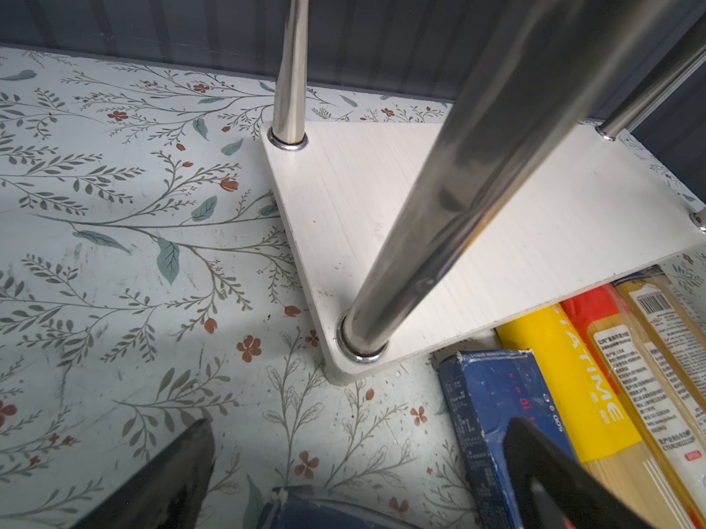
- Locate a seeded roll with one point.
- can't see any seeded roll
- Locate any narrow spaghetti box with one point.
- (494, 412)
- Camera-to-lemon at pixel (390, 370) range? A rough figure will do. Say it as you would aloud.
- lemon not visible
